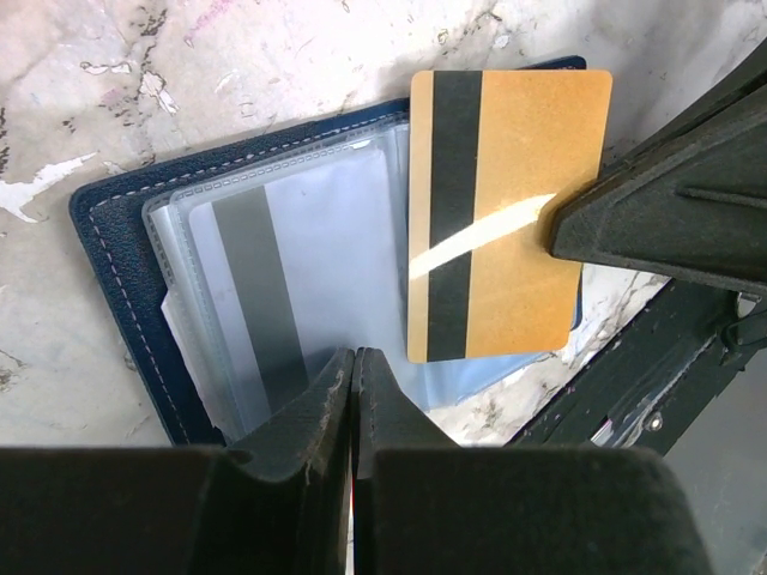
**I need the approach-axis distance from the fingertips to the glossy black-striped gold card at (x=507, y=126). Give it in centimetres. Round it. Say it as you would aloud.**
Four centimetres

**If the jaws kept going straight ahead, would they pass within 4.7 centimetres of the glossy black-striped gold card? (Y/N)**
N

